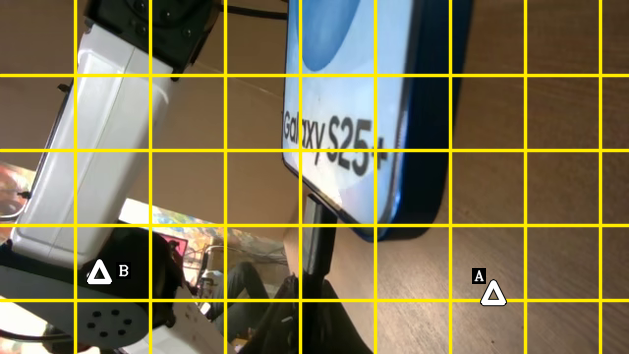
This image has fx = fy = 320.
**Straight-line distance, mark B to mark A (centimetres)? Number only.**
35.5

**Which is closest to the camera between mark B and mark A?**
mark B

